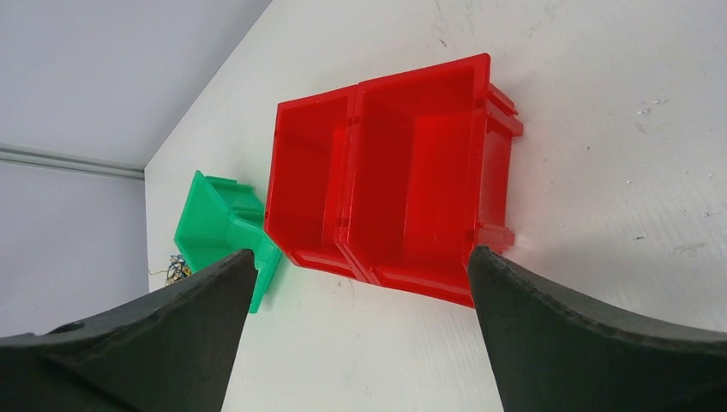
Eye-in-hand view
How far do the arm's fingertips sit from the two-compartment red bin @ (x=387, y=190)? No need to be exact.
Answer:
~20 cm
